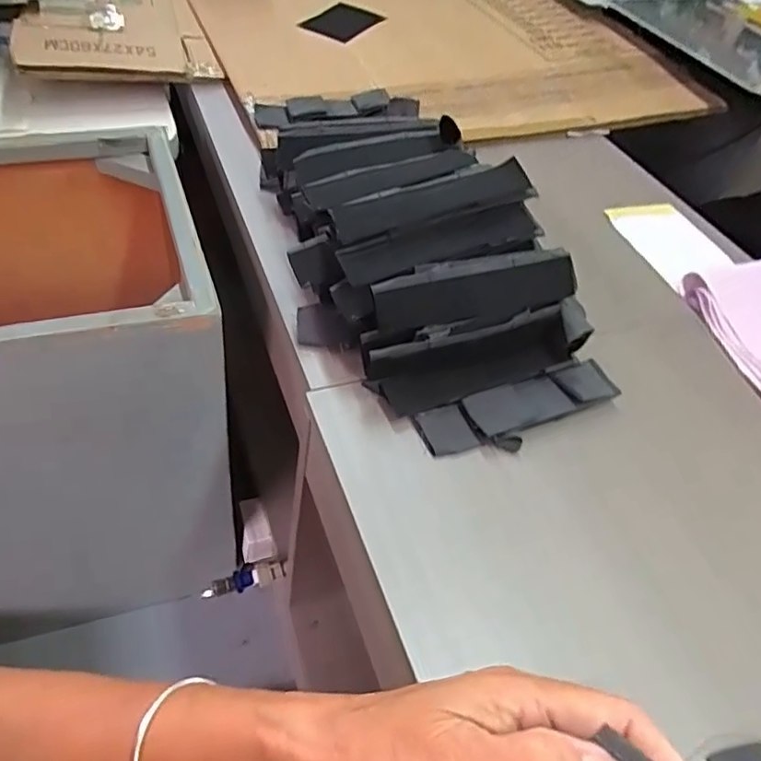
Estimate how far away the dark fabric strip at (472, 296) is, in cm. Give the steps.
Edge pixels: (372, 304), (575, 275)
Real size ≈ 18.5 cm
Apparent size = √((575 − 372)² + (304 − 275)²) = 205 px
Focal length ≈ 590 px
Distance = focal length × real size / apparent size = 590 × 18.5 / 205 = 53.2 cm
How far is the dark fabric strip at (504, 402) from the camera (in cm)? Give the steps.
Edge pixels: (426, 447), (613, 383)
Real size ≈ 18.1 cm
Apparent size = √((613 − 426)² + (447 − 383)²) = 198 px
Distance = focal length × real size / apparent size = 590 × 18.1 / 198 = 53.9 cm
